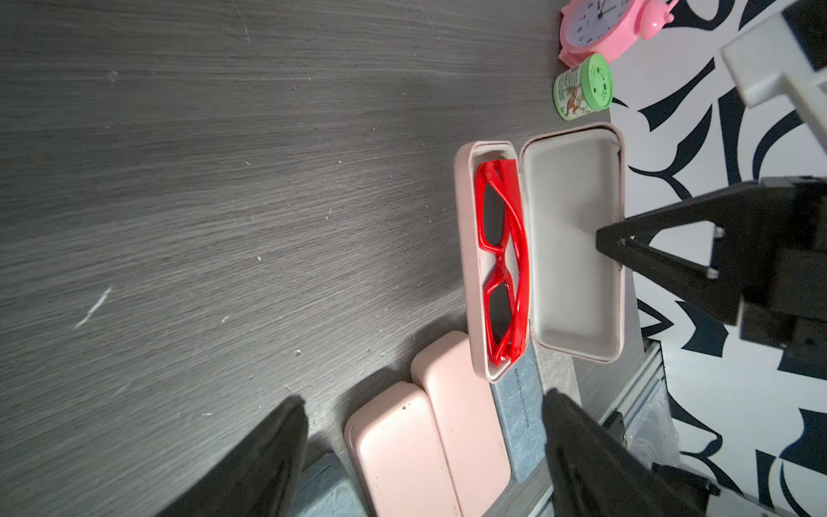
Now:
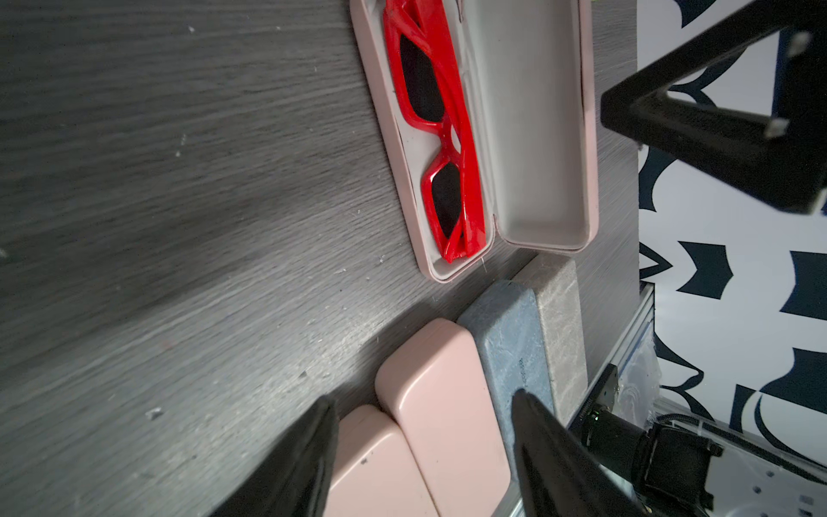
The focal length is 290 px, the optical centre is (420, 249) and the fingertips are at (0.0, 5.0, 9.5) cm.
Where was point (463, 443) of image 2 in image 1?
[470, 425]
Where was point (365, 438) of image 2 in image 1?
[405, 393]
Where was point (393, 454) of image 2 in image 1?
[422, 411]
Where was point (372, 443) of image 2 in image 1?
[410, 398]
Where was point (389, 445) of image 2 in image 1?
[419, 403]
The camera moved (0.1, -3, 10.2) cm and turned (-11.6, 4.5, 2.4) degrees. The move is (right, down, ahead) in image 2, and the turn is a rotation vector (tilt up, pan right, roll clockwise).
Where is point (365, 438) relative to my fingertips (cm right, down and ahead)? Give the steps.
Same point in image 1: (405, 393)
Lens distortion: small
With the camera's turn undone = (405, 393) rotated by (11.6, -4.5, -2.4) degrees = (388, 327)
Shift in y = 327 - 438 = -111 px
Pixels from centre = 327 - 249 = 78 px
Depth = (focal length · move down - pixels from centre · move ahead) / shift = (290 · (-3) - 78 · 10.2) / (-111) = (-870 - 795.6) / (-111) = -1665.6 / (-111) = 15.0 cm
Right of the camera ≈ -2.9 cm
Down from the camera ≈ 9.2 cm
Offset = (right, down, depth) - fingertips = (-2.9, 9.2, 15.0) - (0.0, 5.0, 9.5) = (-2.9, 4.2, 5.5) cm
Would closing now pinch that exact spot? no
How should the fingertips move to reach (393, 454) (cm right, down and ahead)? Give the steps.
Same point in image 1: (422, 411)
Lens distortion: small
With the camera's turn undone = (422, 411) rotated by (11.6, -4.5, -2.4) degrees = (405, 341)
Shift in y = 341 - 454 = -113 px
Pixels from centre = 341 - 249 = 92 px
Depth = (focal length · move down - pixels from centre · move ahead) / shift = (290 · (-3) - 92 · 10.2) / (-113) = (-870 - 938.4) / (-113) = -1808.4 / (-113) = 16.0 cm
Right of the camera ≈ -1.5 cm
Down from the camera ≈ 10.6 cm
Offset = (right, down, depth) - fingertips = (-1.5, 10.6, 16.0) - (0.0, 5.0, 9.5) = (-1.5, 5.6, 6.5) cm
Would closing now pinch that exact spot? no
